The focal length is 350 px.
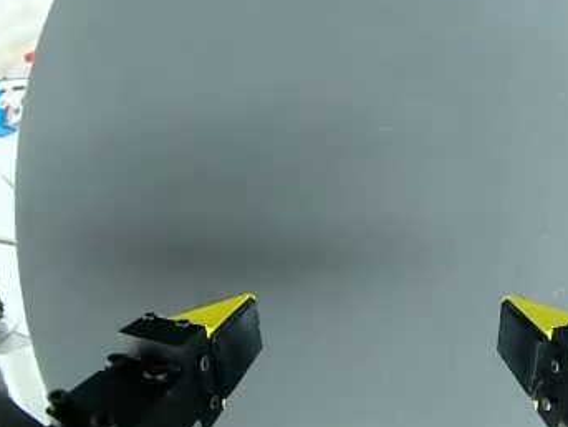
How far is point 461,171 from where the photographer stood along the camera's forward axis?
8.93 inches

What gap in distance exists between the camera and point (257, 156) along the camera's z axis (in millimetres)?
245

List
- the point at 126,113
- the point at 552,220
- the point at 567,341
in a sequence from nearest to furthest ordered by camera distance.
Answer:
the point at 567,341 < the point at 552,220 < the point at 126,113

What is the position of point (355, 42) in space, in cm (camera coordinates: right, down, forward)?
(4.9, -12.9, 23.8)

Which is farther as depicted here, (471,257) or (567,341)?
(471,257)

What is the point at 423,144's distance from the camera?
0.230m

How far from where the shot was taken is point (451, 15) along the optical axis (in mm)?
229

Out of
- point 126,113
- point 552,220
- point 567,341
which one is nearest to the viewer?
point 567,341

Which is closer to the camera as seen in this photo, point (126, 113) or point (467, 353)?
point (467, 353)

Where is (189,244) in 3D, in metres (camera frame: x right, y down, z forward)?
(-0.070, 0.023, 0.250)

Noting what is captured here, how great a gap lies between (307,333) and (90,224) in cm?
19.3

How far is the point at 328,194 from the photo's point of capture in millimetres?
238

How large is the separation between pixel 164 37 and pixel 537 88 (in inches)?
12.45

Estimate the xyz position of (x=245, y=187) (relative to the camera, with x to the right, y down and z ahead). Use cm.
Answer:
(-2.7, -1.7, 24.5)

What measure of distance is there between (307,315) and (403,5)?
24.9 cm

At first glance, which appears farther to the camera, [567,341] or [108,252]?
[108,252]

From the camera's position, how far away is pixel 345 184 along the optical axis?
237 mm

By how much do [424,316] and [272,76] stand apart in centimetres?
20.7

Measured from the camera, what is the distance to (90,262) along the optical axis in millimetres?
262

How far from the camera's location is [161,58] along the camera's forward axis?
25.7cm

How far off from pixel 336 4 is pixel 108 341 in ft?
1.094

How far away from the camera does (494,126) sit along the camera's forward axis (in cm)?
22.4

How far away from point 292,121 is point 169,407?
209mm
